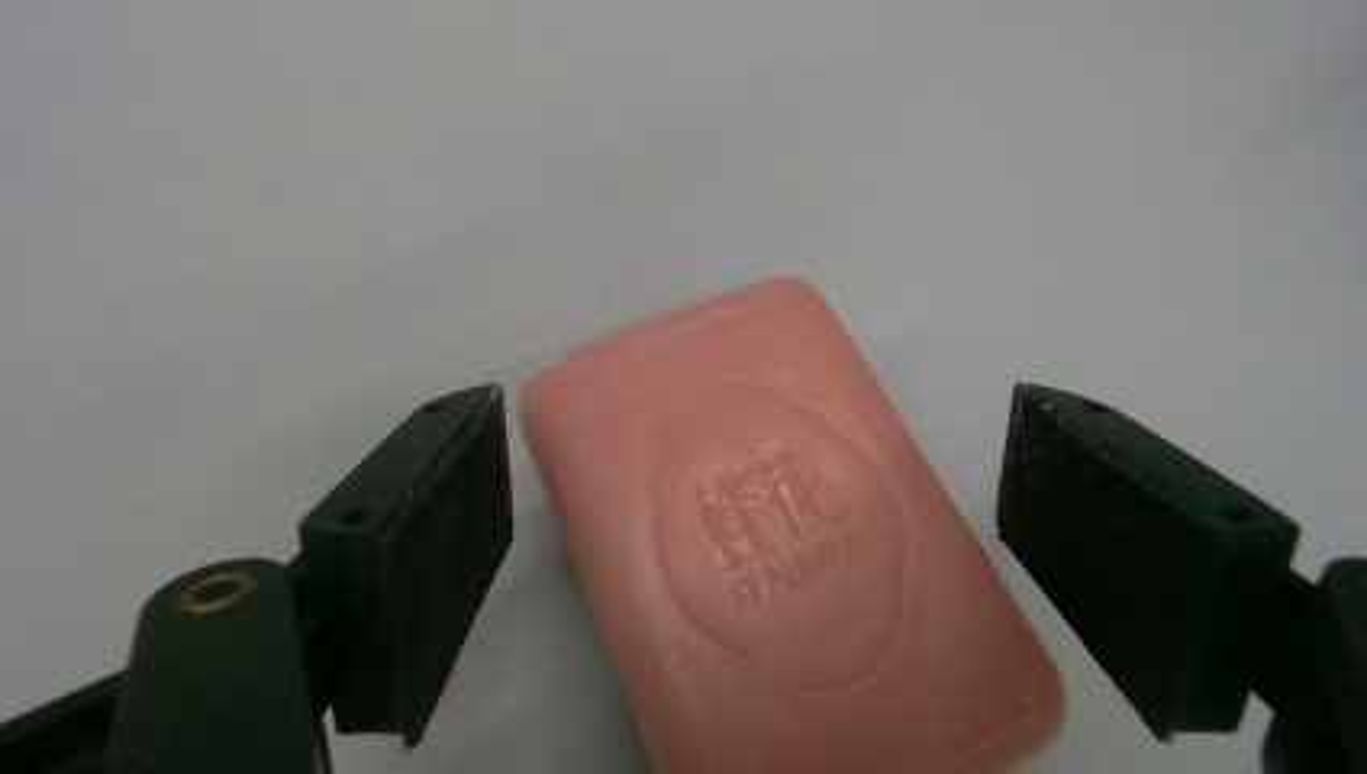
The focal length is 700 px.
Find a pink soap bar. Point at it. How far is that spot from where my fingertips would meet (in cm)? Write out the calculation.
Where the fingertips would meet: at (743, 433), depth ≈ 11.4 cm
Pink soap bar: at (823, 643), depth ≈ 8.7 cm
Forward = object depth - fingertip depth = 8.7 - 11.4 = -2.7 cm
Right of the fingertips ≈ 0.8 cm
Down from the fingertips ≈ 2.5 cm
Total distance = √(forward² + right² + down²) = √((-2.7)² + 0.8² + 2.5²) = 3.8 cm
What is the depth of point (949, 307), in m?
0.14
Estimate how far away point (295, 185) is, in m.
0.15
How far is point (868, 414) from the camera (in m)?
0.10
